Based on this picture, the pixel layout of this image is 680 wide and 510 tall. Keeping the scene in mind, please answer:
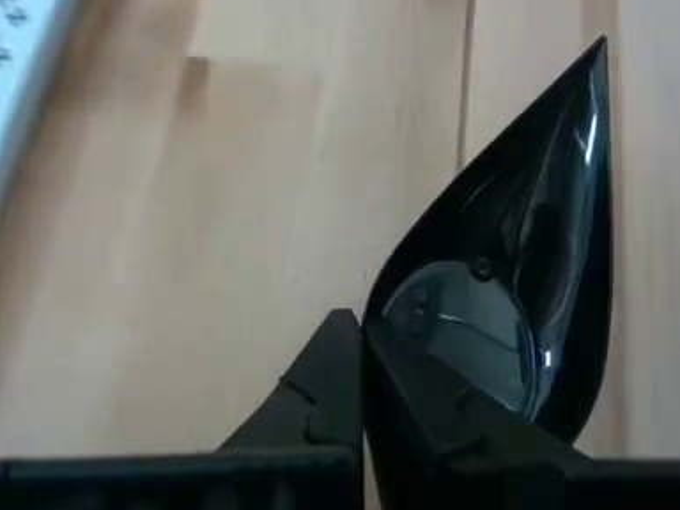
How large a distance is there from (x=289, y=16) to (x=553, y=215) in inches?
4.15

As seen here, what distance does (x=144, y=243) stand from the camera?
0.506 ft

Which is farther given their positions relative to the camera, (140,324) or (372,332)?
(140,324)

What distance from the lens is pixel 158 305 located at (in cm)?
14.9

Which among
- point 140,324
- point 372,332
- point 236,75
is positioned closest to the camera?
point 372,332

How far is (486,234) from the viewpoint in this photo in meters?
0.126

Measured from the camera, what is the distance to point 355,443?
6.2cm

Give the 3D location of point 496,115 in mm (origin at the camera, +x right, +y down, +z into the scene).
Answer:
(45, -40, 165)

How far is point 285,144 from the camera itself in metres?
0.163

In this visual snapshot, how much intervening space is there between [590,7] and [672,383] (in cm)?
11.3

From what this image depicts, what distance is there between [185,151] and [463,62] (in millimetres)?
86

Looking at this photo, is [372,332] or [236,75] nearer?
[372,332]

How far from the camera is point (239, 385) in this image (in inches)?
5.58

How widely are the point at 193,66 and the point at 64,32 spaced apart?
0.045 m

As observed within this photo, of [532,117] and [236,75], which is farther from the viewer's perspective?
[236,75]

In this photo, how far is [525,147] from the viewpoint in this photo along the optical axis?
0.412ft

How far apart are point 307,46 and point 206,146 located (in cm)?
4.5

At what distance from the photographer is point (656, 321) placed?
14.6 centimetres

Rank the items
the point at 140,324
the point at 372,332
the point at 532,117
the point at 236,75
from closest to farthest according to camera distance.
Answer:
1. the point at 372,332
2. the point at 532,117
3. the point at 140,324
4. the point at 236,75

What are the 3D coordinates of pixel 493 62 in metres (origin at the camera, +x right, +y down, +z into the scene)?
(0.045, -0.057, 0.171)

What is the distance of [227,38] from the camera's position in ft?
0.576

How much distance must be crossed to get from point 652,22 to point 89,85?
0.568 ft

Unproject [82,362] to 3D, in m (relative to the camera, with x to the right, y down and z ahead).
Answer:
(-0.066, 0.027, 0.144)
